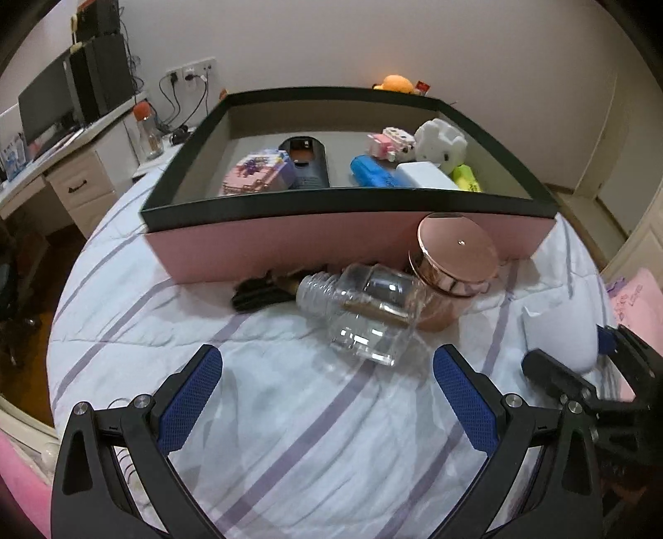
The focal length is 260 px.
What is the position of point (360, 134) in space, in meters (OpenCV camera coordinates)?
(0.042, -0.167, 0.274)

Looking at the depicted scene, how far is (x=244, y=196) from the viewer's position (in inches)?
4.17

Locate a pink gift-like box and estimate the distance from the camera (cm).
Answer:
(257, 172), 15.8 cm

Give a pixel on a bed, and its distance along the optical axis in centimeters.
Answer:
[290,435], 9.6 centimeters

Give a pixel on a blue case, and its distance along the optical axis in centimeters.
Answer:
(373, 172), 18.8 centimeters

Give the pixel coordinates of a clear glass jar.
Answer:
(369,311)

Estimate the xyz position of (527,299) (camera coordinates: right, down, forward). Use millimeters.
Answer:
(147, 19, 142)

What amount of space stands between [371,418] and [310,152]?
20.8cm

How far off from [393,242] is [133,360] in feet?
0.537

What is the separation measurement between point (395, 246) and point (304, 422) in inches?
4.01

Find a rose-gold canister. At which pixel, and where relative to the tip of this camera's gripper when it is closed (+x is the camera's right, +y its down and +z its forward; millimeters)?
[452,265], offset (54, -38, -31)

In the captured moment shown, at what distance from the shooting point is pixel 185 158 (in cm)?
15.2

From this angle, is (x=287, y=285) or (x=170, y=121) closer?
(x=287, y=285)

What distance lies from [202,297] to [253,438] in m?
0.085

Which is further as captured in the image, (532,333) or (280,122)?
(280,122)

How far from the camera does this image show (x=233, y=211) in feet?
0.363

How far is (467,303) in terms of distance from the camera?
11.1 cm

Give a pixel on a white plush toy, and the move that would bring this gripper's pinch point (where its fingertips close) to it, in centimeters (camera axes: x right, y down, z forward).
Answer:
[439, 143], offset (10.1, -14.8, 5.7)

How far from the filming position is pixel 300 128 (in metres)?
0.275

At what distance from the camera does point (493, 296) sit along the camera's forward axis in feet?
0.476

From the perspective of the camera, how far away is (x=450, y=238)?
10.8cm

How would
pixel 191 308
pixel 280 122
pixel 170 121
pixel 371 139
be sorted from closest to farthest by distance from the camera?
pixel 191 308
pixel 371 139
pixel 280 122
pixel 170 121

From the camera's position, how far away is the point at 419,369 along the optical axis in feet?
0.386
